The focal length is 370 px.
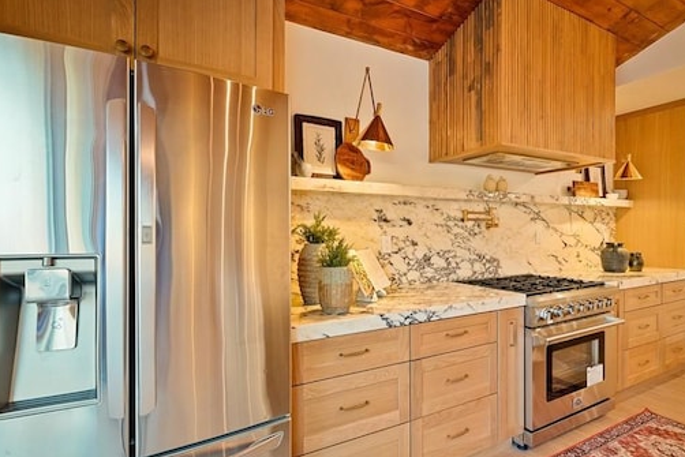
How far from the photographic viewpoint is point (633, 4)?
2556 mm

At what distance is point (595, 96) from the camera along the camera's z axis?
105 inches

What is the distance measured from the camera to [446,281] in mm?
2563

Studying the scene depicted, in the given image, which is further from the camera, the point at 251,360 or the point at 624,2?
the point at 624,2

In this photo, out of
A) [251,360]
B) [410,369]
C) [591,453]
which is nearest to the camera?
[251,360]

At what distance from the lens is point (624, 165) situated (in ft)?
10.8

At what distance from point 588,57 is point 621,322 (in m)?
1.85

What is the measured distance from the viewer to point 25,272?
3.01 feet

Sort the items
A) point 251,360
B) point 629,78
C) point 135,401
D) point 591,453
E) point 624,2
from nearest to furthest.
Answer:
1. point 135,401
2. point 251,360
3. point 591,453
4. point 624,2
5. point 629,78

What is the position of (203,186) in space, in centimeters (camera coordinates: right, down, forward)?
(-42, -12, 112)

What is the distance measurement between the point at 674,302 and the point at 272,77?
3.68 meters

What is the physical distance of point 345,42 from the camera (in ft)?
7.63

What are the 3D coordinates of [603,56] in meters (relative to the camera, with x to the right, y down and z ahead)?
(1.87, -1.22, 2.71)

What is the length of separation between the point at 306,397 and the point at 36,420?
33.2 inches

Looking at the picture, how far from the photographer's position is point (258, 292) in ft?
3.98

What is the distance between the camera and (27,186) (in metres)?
0.91

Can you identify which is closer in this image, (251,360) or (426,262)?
(251,360)

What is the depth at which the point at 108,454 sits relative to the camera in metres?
0.98

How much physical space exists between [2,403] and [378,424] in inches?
51.4

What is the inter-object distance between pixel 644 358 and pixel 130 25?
383cm

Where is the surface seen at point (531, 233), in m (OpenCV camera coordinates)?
(1.56, 0.05, 3.05)

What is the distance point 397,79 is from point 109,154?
1.98 m

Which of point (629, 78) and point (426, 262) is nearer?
point (426, 262)
